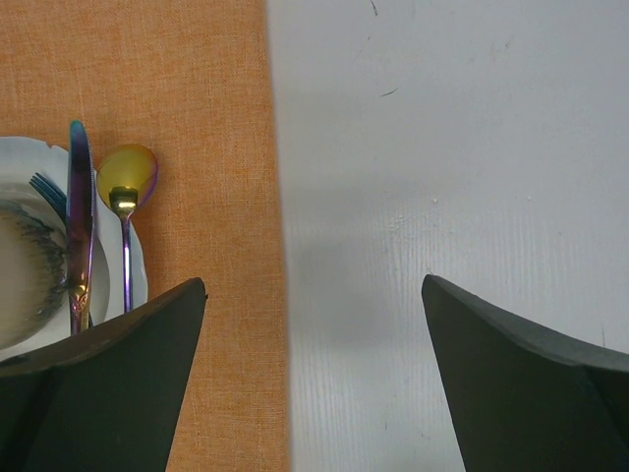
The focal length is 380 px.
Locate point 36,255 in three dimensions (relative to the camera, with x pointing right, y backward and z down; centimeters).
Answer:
(-17.2, -23.5, 0.9)

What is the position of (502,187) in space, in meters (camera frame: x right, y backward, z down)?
(0.140, -0.287, -0.041)

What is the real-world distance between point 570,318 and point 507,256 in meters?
0.06

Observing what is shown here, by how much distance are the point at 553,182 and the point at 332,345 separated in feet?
0.68

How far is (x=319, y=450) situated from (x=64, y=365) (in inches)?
10.38

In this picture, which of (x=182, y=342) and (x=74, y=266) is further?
(x=74, y=266)

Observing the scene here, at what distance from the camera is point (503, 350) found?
0.09 meters

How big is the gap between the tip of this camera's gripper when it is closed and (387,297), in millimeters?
152

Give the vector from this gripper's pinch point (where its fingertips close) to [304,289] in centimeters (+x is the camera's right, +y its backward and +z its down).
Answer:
(-0.7, -14.2, 1.9)

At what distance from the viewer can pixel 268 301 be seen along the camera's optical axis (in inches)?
11.13

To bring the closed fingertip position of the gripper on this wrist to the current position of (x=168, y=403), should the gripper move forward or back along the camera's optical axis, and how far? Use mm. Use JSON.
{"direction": "back", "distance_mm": 36}

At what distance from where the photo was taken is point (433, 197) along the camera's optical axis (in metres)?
0.29

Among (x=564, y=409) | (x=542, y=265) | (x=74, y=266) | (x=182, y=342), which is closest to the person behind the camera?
(x=564, y=409)

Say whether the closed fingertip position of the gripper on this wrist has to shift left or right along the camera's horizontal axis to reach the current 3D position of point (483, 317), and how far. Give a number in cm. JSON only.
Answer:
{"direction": "right", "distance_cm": 4.6}

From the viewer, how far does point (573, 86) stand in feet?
0.94

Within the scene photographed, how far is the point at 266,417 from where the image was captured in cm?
27.8

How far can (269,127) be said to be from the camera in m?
0.29

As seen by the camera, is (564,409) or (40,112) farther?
(40,112)

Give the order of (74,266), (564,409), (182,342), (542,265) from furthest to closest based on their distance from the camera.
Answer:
(542,265) → (74,266) → (182,342) → (564,409)

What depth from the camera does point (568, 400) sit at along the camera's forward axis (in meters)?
0.07

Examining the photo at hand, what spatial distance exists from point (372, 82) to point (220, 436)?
0.29m

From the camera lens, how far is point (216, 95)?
11.21 inches

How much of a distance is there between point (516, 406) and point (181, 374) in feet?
0.32

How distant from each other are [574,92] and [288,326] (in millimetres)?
278

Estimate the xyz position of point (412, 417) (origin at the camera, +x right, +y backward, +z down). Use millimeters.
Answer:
(72, -285, 132)

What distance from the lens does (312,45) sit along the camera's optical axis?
299 millimetres
